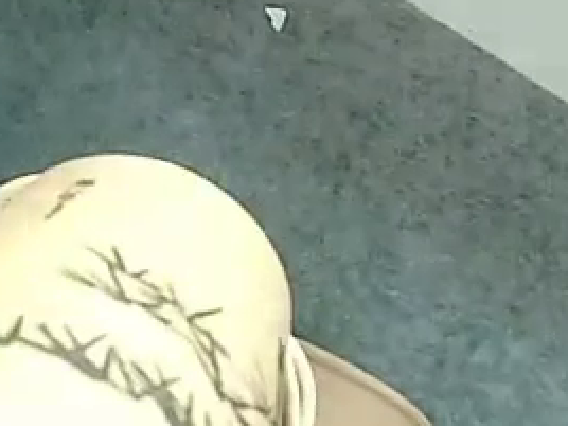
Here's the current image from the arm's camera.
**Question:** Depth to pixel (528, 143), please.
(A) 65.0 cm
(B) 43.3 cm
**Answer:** B

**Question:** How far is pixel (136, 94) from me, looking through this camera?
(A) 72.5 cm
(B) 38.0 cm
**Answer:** B

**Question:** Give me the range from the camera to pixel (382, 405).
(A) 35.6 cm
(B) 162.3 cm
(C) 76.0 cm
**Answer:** A

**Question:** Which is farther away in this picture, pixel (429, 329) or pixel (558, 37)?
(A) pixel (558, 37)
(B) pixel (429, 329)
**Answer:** A

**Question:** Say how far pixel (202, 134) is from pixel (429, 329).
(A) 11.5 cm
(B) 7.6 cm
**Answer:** A

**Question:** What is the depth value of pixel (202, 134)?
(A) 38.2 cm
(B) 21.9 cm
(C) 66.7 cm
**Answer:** A

